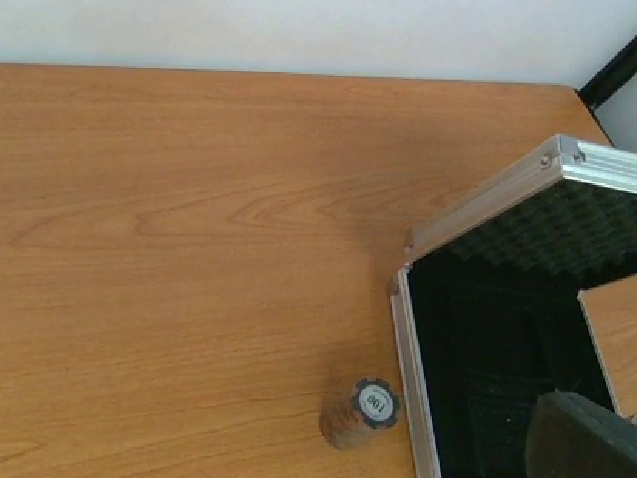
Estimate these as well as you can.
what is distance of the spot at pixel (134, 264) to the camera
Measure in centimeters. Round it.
51 centimeters
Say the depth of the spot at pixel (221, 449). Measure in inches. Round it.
18 inches
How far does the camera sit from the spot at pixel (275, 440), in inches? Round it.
19 inches
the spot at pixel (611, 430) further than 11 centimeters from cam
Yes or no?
no
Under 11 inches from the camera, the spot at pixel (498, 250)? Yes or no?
no
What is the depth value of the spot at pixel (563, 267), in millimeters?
602 millimeters
